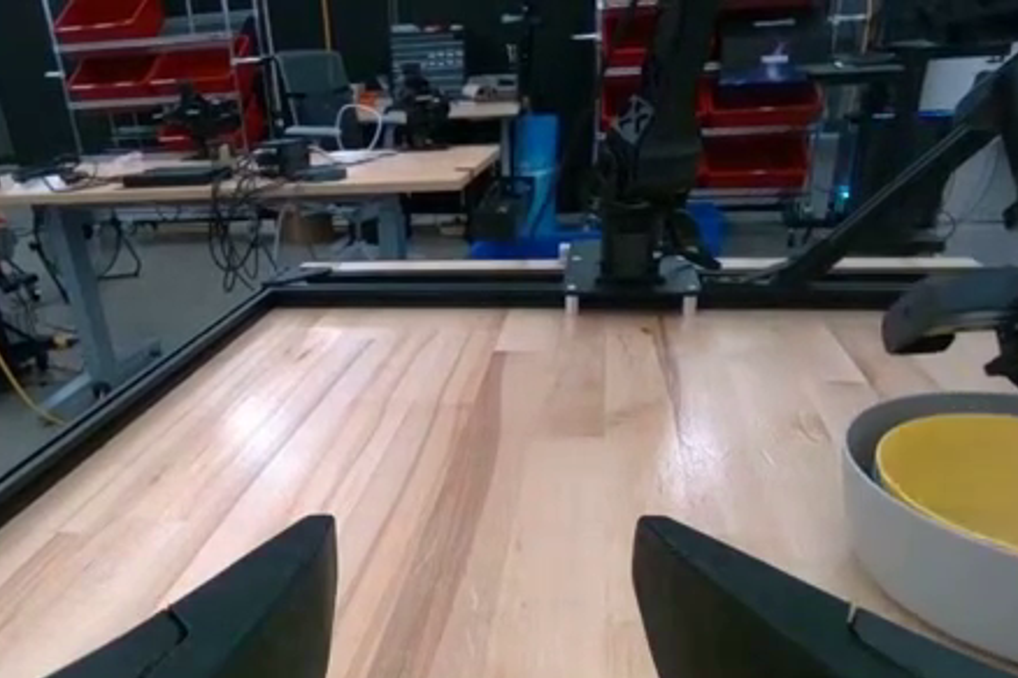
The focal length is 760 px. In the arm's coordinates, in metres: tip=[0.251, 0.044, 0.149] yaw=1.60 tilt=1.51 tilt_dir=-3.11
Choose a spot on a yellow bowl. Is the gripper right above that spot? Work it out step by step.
Yellow bowl: at (998, 474)
Spot straight below the gripper: below the image
Offset right in the image: about 0.259 m
Offset up in the image: about 0.228 m
Image right, in the arm's axes = (cos(yaw), sin(yaw)) = (cos(1.60), sin(1.60)) = (-0.029, 1.000)
Image up, in the arm's axes = (-sin(yaw), cos(yaw)) = (-1.000, -0.029)
Move = offset right * image right + offset up * image up = 0.259 * (-0.029, 1.000) + 0.228 * (-1.000, -0.029) = (-0.236, 0.252) m
New position = tip + move = (0.251, 0.044) + (-0.236, 0.252) = (0.015, 0.296) m
Length of the move = sqrt((-0.236)^2 + 0.252^2) = 0.345 m
Lined up (within 0.02 m)? 0.345 >= 0.02, so no
